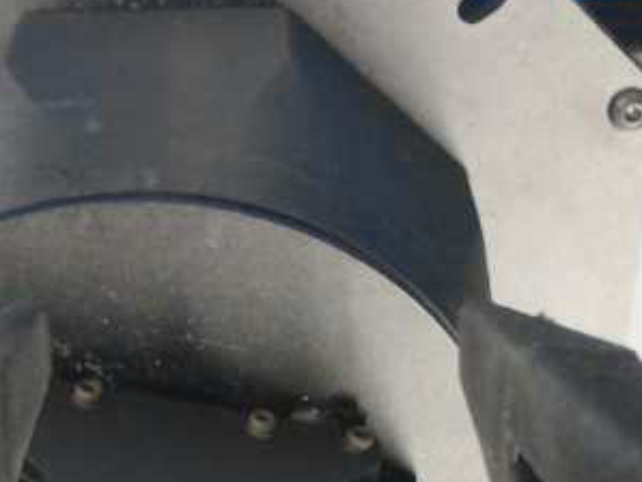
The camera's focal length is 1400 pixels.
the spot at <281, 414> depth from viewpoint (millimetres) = 218
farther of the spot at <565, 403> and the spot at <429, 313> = spot at <429, 313>
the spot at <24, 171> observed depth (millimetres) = 209
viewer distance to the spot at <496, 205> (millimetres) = 284
